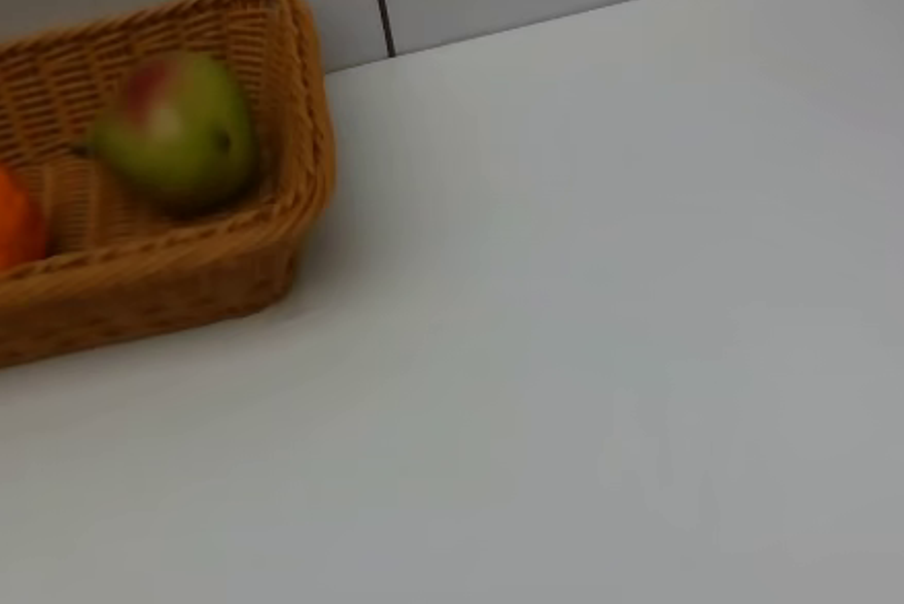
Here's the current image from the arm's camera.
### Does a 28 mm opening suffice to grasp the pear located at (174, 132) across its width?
nope

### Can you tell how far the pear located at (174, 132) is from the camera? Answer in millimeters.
547 mm

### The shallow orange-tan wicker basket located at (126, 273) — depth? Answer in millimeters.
494 mm

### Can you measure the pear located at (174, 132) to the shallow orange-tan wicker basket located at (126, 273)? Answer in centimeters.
8.7 cm

